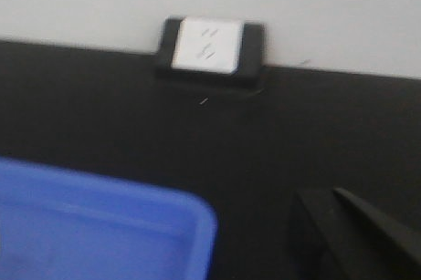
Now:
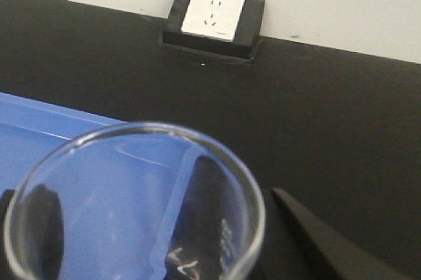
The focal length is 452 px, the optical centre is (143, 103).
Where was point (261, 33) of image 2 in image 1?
[266, 61]
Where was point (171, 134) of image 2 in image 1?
moved
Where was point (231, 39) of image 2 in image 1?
[232, 71]
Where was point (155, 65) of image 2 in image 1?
[147, 106]
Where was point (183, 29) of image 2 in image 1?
[174, 65]
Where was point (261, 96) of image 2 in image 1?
[276, 135]
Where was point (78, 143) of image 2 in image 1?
moved
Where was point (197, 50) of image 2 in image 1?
[195, 86]
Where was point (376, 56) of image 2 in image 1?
[403, 78]
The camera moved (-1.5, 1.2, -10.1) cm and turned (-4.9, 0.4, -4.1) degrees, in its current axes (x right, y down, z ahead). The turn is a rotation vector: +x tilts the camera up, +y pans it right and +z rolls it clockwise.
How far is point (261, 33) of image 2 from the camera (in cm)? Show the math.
Same point in image 1: (266, 61)
Lens distortion: small
Corrected for the turn = (266, 61) rotated by (4.9, -0.4, 4.1) degrees = (268, 31)
Parallax in x = 268 - 261 = 7 px, too small to triangulate
Estimated depth: about 77.7 cm
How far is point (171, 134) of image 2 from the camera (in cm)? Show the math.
Same point in image 1: it moved, so can't triangulate
Estimated depth: about 11.6 cm
